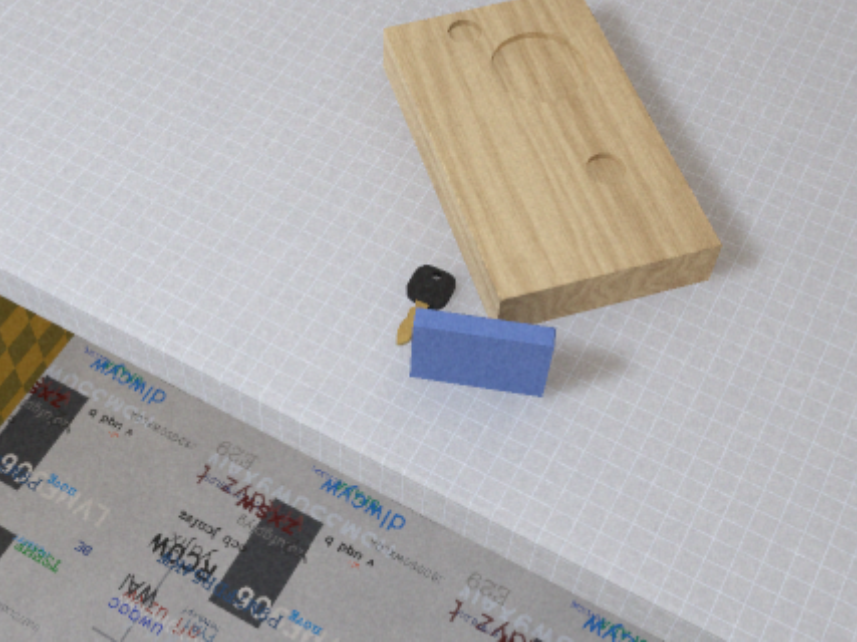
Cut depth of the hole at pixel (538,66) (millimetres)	4 millimeters
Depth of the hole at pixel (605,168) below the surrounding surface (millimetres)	3 millimeters
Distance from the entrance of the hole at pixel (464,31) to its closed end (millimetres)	4 millimeters
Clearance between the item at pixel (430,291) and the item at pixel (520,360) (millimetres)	8 millimeters
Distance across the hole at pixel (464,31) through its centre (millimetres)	15 millimeters
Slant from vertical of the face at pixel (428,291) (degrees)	89 degrees
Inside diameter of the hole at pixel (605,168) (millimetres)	17 millimeters
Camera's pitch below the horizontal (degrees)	57 degrees
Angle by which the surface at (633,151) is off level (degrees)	1 degree
